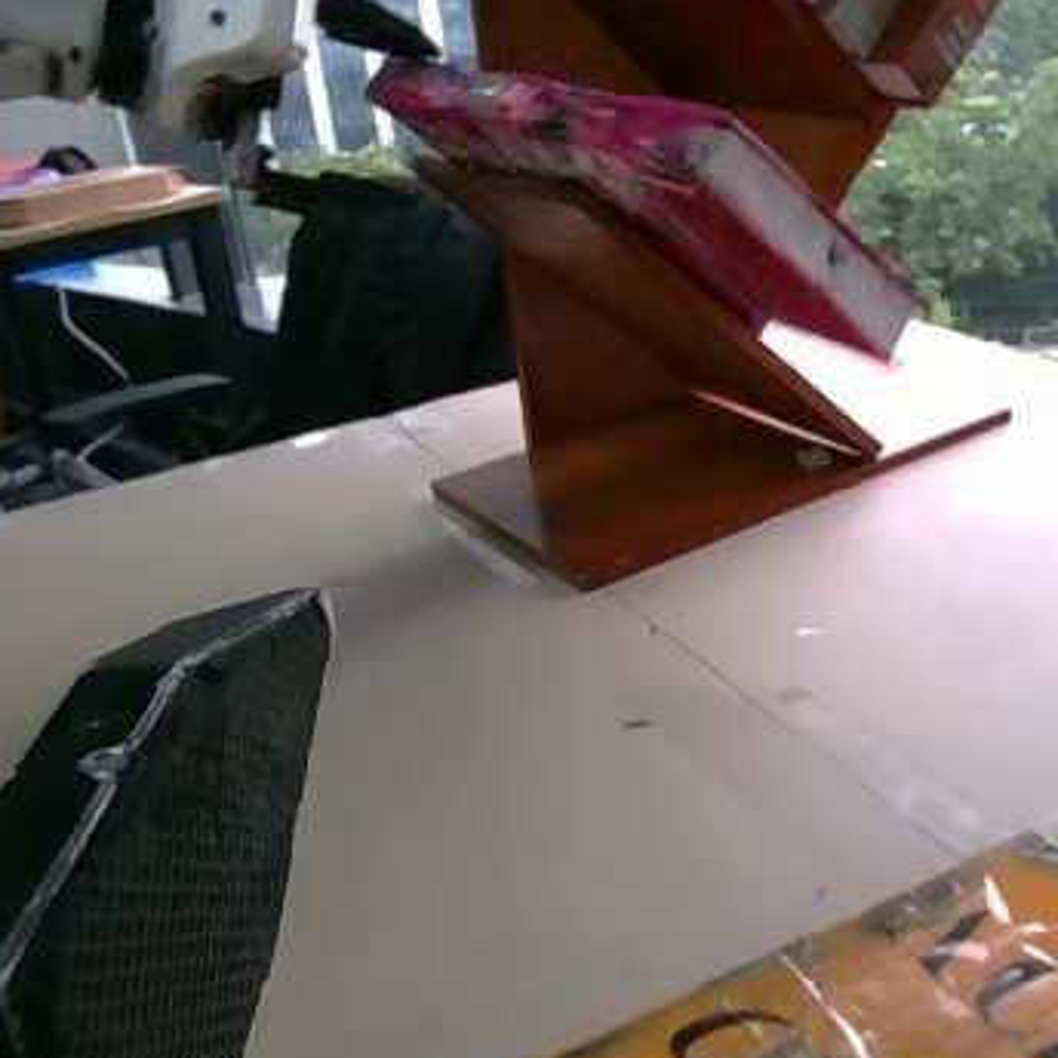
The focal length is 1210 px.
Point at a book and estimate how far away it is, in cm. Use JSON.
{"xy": [681, 167], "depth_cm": 38.1}
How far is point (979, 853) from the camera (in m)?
0.322
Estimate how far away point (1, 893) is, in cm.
6.1
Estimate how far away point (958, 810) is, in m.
0.357
